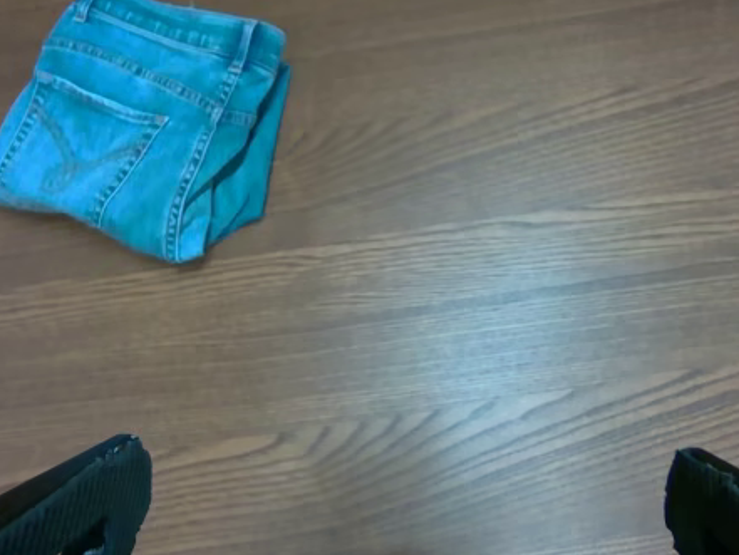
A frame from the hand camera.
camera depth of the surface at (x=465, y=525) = 17.0 inches.
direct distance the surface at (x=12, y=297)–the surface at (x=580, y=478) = 20.9 inches.
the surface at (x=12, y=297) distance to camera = 20.8 inches.
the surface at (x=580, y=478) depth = 17.0 inches.
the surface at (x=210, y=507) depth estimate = 18.0 inches.
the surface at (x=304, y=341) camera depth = 19.2 inches.
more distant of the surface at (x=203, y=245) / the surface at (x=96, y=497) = The surface at (x=203, y=245).
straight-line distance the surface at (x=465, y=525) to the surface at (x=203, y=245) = 12.6 inches.
